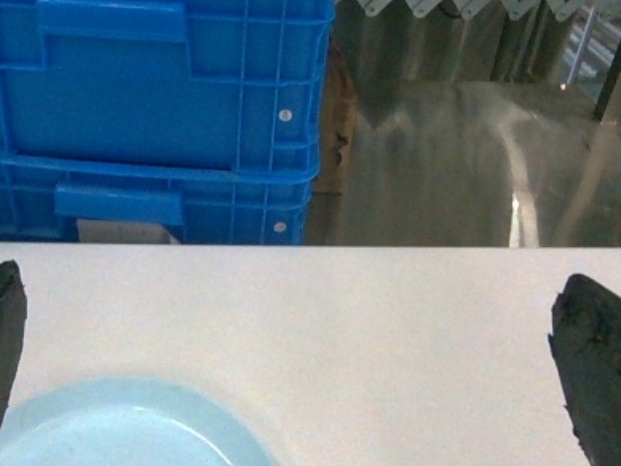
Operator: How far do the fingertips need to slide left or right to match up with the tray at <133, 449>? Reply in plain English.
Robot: I'd say 6.3 cm to the left.
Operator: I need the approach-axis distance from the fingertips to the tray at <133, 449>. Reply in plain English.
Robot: That'd be 14.1 cm.
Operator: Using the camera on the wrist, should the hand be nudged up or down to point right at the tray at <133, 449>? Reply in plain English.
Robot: Down, toward the tray at <133, 449>.
